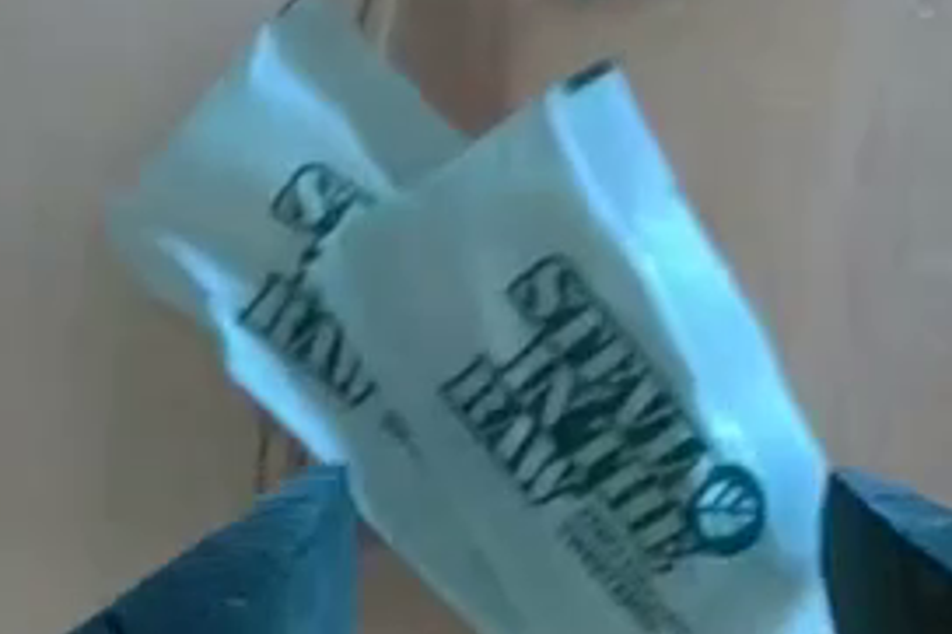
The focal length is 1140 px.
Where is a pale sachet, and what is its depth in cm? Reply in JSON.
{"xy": [533, 295], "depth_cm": 11.2}
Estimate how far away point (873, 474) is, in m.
0.11
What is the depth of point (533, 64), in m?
0.12
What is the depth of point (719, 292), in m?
0.11
